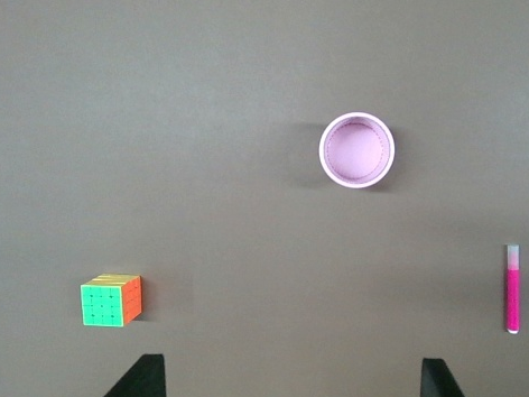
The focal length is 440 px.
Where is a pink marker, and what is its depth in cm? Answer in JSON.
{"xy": [512, 249], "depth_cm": 62.3}
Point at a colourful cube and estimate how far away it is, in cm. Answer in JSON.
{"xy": [111, 302], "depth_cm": 61.1}
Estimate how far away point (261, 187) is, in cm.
63.3
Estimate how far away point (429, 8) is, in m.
0.583
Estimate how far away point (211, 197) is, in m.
0.639
